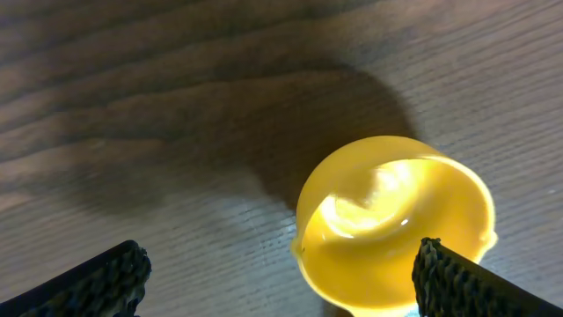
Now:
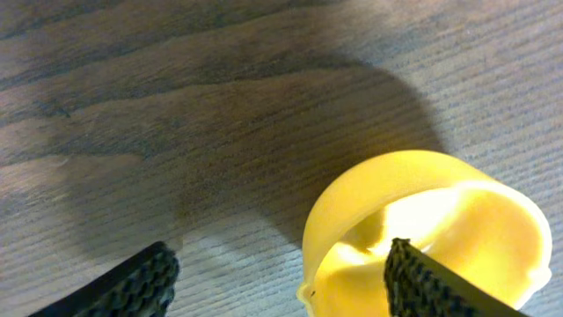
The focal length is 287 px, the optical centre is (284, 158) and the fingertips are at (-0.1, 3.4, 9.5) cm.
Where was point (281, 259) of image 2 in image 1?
[280, 232]
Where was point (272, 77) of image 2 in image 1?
[273, 76]
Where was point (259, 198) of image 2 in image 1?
[261, 179]
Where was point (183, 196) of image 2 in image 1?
[197, 176]
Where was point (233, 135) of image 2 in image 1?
[240, 124]
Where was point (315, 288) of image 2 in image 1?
[305, 245]
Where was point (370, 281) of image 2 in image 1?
[354, 249]
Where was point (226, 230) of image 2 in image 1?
[233, 206]
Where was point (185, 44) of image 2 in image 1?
[202, 50]
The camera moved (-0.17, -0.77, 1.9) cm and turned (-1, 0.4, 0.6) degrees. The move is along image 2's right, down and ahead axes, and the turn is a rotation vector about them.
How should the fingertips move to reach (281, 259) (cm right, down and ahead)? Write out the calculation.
In image 1: (280, 232)
Lens distortion: small
Without the rotation = (280, 232) rotated by (1, -0.4, -0.6) degrees = (279, 227)
Parallax in y = 227 - 259 = -32 px
Pixels from centre = 227 - 158 = 69 px
Depth = (focal length · move down - pixels from centre · move ahead) / parallax = (287 · (-0.77) - 69 · 1.9) / (-32) = (-220.99 - 131.1) / (-32) = -352.09 / (-32) = 11.0 cm
Right of the camera = (x - centre x) · depth / focal length = (281 - 284) · 11.0 / 287 = -0.1 cm
Down from the camera = (y - centre y) · depth / focal length = (259 - 158) · 11.0 / 287 = 3.9 cm
From the fingertips = (right, down, depth) - fingertips = (-0.1, 3.9, 11.0) - (-0.1, 3.4, 9.5) = (0.0, 0.5, 1.5) cm
Is that point where the fingertips would close? maybe
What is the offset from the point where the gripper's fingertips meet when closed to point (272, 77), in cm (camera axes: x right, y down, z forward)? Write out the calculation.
In image 1: (273, 76)
Lens distortion: small
Without the rotation = (273, 76) rotated by (1, -0.4, -0.6) degrees = (270, 71)
Parallax in y = 71 - 77 = -6 px, too small to triangulate
Depth ≈ 8.9 cm
Right of the camera = (x - centre x) · depth / focal length = (272 - 284) · 8.9 / 287 = -0.4 cm
Down from the camera = (y - centre y) · depth / focal length = (77 - 158) · 8.9 / 287 = -2.5 cm
From the fingertips = (right, down, depth) - fingertips = (-0.4, -2.5, 8.9) - (-0.1, 3.4, 9.5) = (-0.3, -5.9, -0.6) cm
Is that point where the fingertips would close? no
